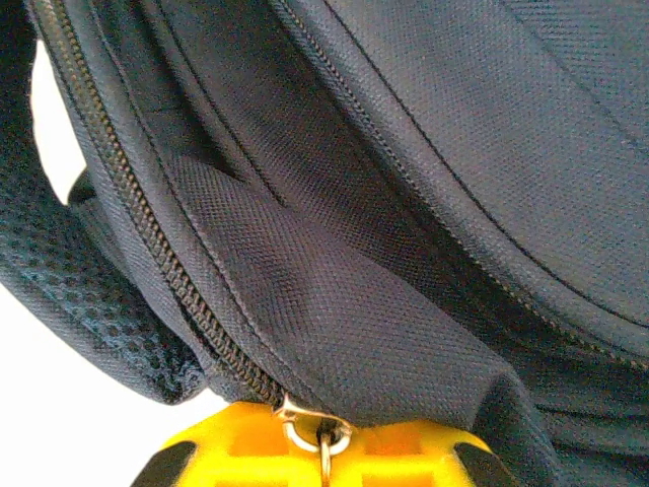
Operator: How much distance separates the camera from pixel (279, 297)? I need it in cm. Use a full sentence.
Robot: The z-distance from the camera to pixel (279, 297) is 7.5 cm.
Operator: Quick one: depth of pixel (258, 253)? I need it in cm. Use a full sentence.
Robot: Relative to the camera, pixel (258, 253) sits at a depth of 8.0 cm.
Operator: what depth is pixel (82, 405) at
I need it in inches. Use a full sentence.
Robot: Pixel (82, 405) is at a depth of 7.8 in.
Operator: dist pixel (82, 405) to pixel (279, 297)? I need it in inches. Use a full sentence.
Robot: Measured point to point, pixel (82, 405) and pixel (279, 297) are 7.1 in apart.
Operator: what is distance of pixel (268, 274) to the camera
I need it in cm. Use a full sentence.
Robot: Pixel (268, 274) appears at a camera distance of 7.8 cm.
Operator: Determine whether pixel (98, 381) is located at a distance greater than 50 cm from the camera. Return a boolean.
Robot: false
